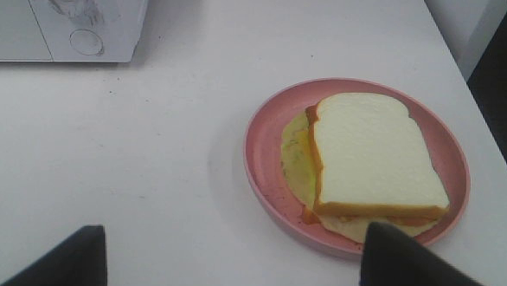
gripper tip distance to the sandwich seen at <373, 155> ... 29.4 cm
